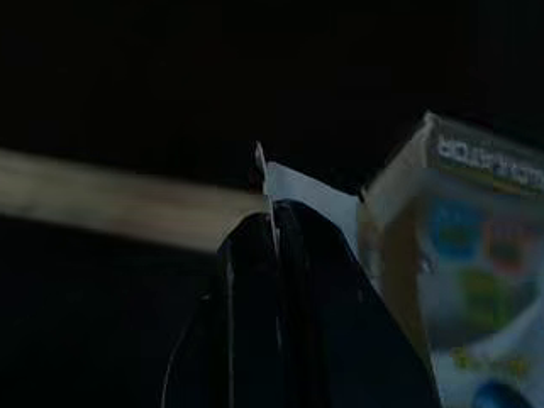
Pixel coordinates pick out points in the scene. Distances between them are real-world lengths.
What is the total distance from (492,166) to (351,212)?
0.031m

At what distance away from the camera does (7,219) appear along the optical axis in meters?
0.644

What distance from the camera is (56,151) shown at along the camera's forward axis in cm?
66.2

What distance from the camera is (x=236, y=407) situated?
0.233 ft

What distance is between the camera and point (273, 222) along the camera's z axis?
0.098 meters

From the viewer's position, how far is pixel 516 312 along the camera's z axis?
13.6 cm

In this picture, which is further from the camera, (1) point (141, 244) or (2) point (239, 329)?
(1) point (141, 244)

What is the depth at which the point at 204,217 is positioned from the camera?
0.657 metres

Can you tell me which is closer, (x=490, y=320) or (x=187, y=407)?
(x=187, y=407)

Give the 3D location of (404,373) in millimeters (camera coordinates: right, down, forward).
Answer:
(13, 17, 74)

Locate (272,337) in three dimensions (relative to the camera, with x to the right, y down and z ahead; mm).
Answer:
(0, 14, 76)

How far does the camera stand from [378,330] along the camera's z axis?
78 mm

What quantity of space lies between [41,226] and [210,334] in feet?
1.989

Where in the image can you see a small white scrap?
(294,185)

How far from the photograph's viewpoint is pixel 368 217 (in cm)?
14.0

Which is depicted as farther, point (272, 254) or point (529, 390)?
point (529, 390)

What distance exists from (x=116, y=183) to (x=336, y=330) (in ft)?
1.986
